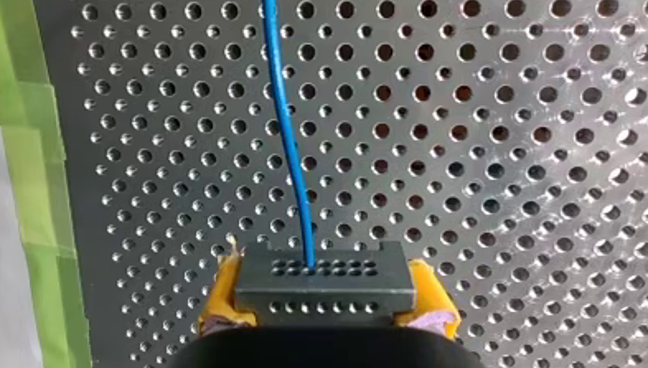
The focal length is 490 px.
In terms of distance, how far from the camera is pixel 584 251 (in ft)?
0.90

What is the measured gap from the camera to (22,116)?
11.95 inches

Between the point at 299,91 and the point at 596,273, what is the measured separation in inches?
7.55

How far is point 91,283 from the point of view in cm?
33.8

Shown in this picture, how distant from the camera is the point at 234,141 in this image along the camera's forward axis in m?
0.29

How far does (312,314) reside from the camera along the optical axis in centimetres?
11.4

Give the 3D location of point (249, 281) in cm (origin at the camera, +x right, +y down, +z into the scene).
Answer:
(-1.7, 2.3, 11.5)

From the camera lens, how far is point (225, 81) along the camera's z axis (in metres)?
0.28

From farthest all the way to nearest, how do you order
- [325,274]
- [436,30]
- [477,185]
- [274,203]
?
[274,203]
[477,185]
[436,30]
[325,274]

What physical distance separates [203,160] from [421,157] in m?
0.13

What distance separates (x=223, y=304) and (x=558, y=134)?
0.21 meters

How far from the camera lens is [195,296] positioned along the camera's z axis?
0.33m

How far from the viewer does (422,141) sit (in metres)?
0.27

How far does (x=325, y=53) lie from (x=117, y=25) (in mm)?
116

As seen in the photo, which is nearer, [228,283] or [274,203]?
[228,283]

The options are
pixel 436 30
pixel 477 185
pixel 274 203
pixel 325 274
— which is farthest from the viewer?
pixel 274 203

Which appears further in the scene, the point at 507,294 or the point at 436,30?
the point at 507,294

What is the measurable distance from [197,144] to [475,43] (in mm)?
161

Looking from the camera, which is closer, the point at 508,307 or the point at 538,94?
the point at 538,94

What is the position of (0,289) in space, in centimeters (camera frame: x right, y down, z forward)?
(-23.7, 7.8, 36.0)

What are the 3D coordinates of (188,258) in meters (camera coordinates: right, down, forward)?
(-0.087, 0.048, 0.318)

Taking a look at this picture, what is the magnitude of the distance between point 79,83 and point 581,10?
267mm

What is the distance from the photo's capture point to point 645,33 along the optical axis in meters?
0.23
